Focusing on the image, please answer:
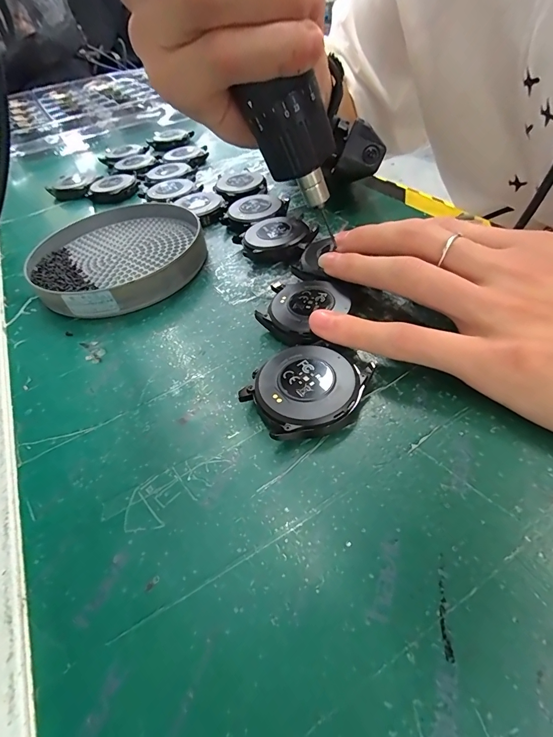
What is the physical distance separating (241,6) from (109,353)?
156 mm

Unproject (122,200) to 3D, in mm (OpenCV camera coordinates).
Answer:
(-146, -158, 337)

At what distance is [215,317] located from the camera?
20.4 cm

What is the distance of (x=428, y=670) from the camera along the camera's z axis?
3.66 inches

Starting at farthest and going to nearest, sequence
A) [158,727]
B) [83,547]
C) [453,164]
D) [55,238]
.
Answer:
1. [453,164]
2. [55,238]
3. [83,547]
4. [158,727]

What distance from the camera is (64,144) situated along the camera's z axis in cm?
45.8

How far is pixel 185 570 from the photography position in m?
0.116

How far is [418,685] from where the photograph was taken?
91 millimetres

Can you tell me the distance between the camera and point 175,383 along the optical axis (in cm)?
17.3

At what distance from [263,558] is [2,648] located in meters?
0.081

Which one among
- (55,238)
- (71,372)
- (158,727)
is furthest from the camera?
(55,238)

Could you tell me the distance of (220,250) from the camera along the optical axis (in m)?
0.254

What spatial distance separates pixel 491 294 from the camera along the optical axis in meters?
0.143

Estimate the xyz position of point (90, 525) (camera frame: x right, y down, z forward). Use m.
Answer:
(-0.068, 0.057, 0.130)

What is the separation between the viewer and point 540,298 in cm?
13.4

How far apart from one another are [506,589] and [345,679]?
0.052 metres

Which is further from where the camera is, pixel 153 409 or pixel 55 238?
pixel 55 238

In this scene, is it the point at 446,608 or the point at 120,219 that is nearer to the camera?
the point at 446,608

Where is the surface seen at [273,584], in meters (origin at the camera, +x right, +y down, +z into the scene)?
(-0.001, 0.067, 0.111)

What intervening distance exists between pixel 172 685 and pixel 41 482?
0.299 ft

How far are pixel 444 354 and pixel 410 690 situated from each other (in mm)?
107

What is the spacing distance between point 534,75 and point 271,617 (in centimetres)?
32.7
